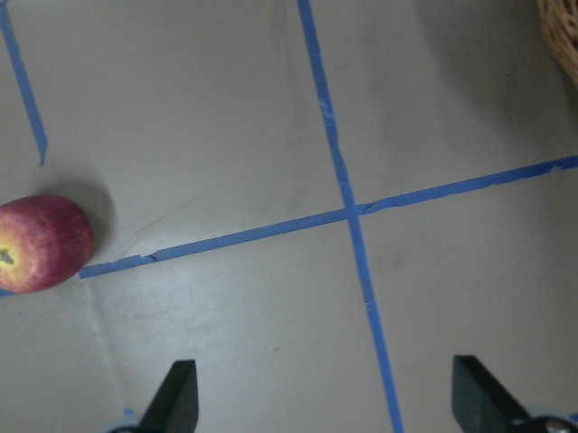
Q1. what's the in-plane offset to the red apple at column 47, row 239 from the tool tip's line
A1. Left 195mm and up 23mm

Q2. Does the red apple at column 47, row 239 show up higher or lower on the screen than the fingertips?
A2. Higher

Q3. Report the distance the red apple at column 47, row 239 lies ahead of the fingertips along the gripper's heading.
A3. 157mm

